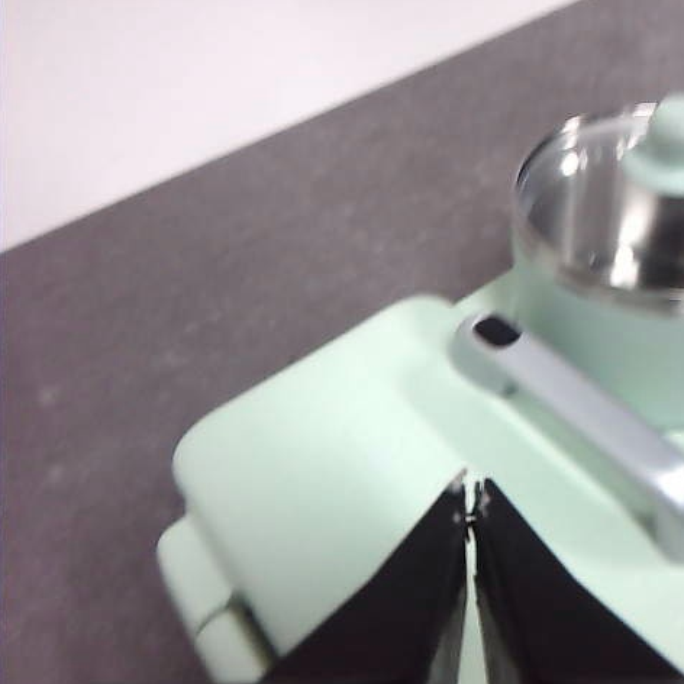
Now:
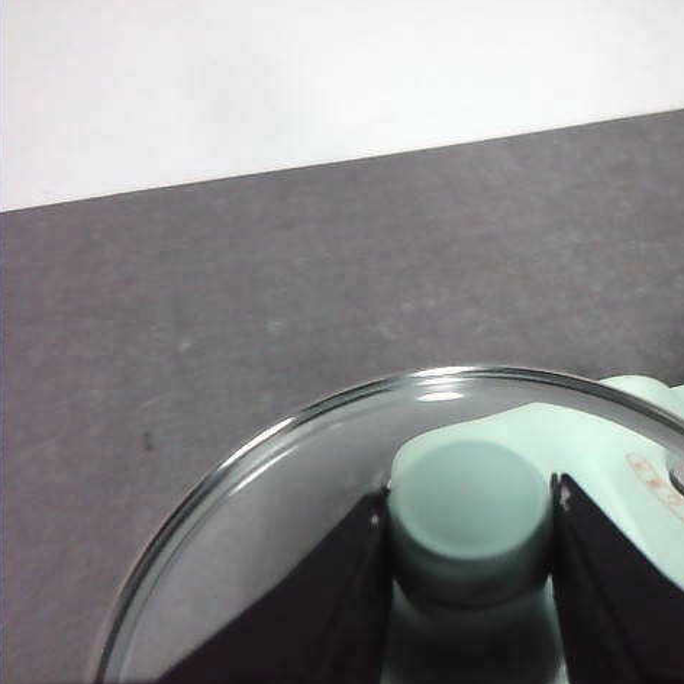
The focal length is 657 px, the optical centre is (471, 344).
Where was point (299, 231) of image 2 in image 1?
[56, 294]
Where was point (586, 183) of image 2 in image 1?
[346, 159]
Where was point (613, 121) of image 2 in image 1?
[360, 97]
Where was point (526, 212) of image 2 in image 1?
[294, 202]
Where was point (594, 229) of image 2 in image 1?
[365, 198]
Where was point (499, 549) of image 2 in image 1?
moved
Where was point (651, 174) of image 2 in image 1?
[407, 134]
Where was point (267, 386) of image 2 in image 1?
[54, 456]
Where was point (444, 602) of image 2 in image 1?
moved
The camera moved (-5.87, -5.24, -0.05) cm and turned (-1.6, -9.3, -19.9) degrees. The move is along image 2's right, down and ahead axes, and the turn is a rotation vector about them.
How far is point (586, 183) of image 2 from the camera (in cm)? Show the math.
Same point in image 1: (346, 159)
Lens distortion: small
Corrected for the turn = (346, 159) rotated by (1.6, 9.3, 19.9) degrees = (525, 128)
Parallax in x = 525 − 586 = -61 px
Pixels from centre = 525 − 471 = 54 px
Depth = (focal length × move right − pixels from centre × move ahead) / parallax = (657 × (-5.87) − 54 × (-0.05)) / (-61) = (-3856.59 − (-2.7)) / (-61) = -3853.89 / (-61) = 63.2 cm
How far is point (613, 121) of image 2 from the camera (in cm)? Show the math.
Same point in image 1: (360, 97)
Lens distortion: small
Corrected for the turn = (360, 97) rotated by (1.6, 9.3, 19.9) degrees = (559, 72)
Parallax in x = 559 − 613 = -54 px
Pixels from centre = 559 − 471 = 88 px
Depth = (focal length × move right − pixels from centre × move ahead) / parallax = (657 × (-5.87) − 88 × (-0.05)) / (-54) = (-3856.59 − (-4.4)) / (-54) = -3852.19 / (-54) = 71.3 cm
